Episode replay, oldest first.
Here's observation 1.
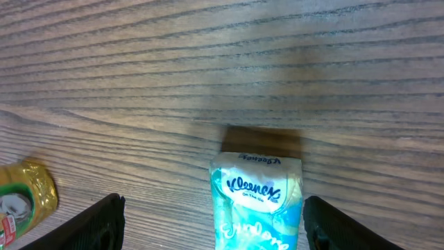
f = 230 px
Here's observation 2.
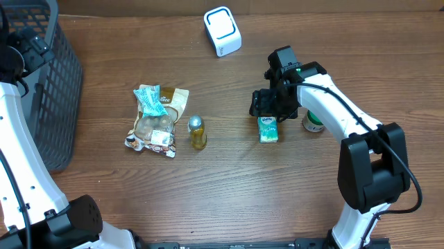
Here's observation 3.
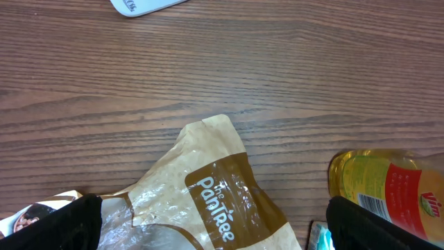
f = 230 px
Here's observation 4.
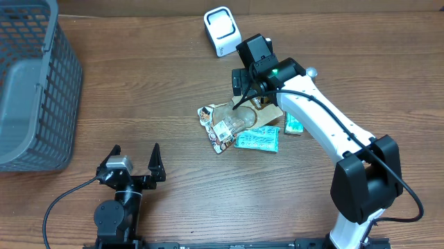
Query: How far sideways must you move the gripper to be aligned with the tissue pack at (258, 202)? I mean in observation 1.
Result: 2 cm to the right
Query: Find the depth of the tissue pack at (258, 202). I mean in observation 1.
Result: About 12 cm
